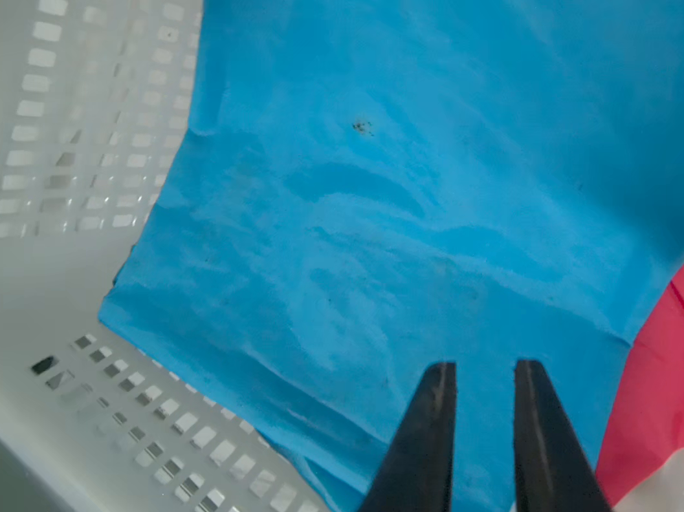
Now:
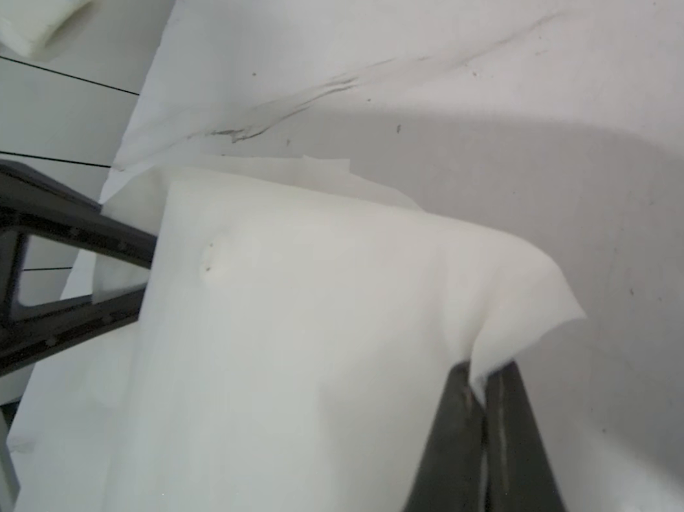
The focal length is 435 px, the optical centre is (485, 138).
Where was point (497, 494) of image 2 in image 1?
on the gripper
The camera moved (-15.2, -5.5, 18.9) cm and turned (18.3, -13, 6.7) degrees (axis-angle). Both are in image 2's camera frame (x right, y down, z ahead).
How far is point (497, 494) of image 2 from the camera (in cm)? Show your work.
In image 1: it moves with the camera, so can't triangulate
Estimated depth ≈ 6.2 cm
